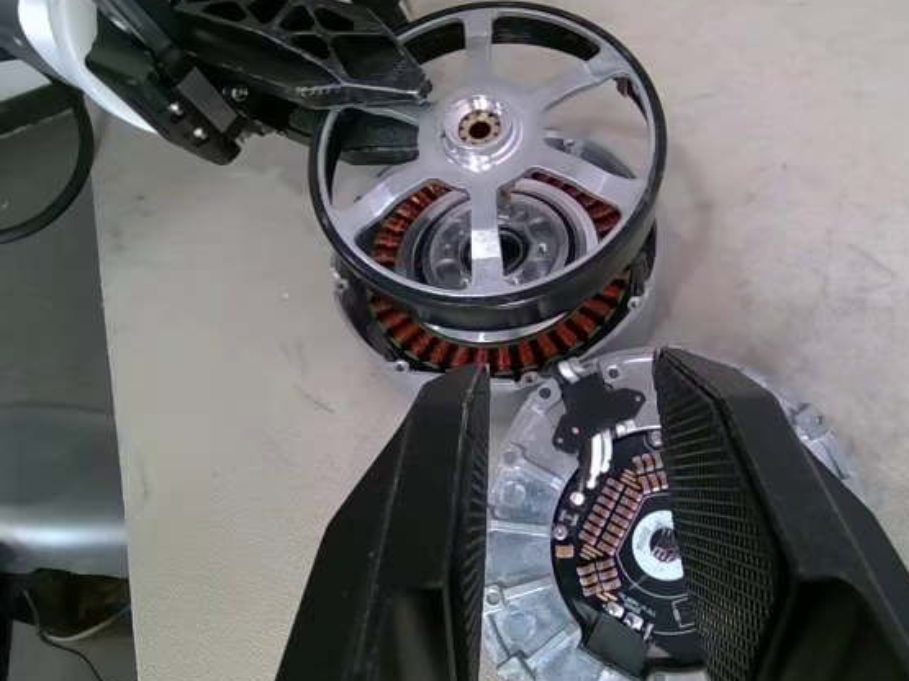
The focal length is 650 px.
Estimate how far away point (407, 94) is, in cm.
14.4
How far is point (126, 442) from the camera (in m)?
0.203
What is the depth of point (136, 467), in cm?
19.8
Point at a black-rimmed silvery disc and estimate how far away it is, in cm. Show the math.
Pixel: (488, 146)
Edge pixels: (384, 296), (612, 36)
Apparent size = sqrt((612 - 384)**2 + (296 - 36)**2) = 346 px
True size ~ 8.2 cm
Distance = focal length * true size / apparent size = 650 * 8.2 / 346 = 15.4 cm
